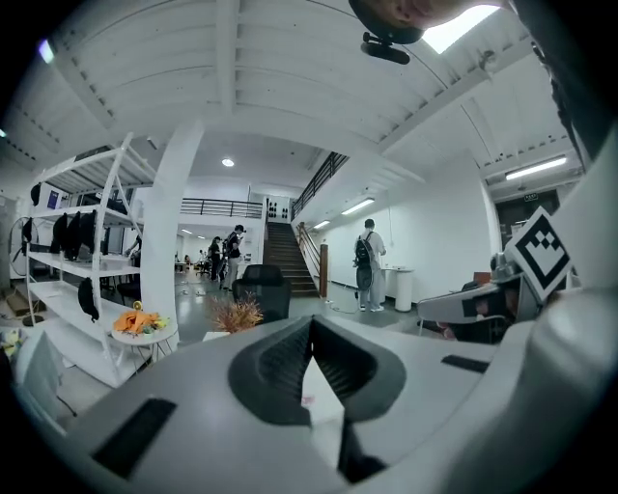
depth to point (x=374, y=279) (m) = 2.50
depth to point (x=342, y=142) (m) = 1.61
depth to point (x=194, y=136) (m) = 1.07
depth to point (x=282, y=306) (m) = 1.22
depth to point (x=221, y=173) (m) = 5.64
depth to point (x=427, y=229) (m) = 2.30
